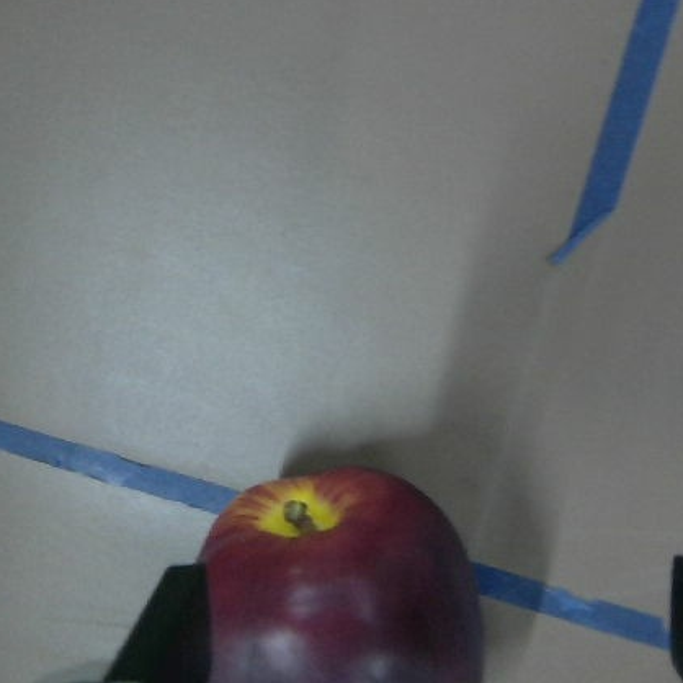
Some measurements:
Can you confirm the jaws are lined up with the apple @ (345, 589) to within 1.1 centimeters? No.
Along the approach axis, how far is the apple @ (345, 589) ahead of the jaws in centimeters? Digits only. 1.2
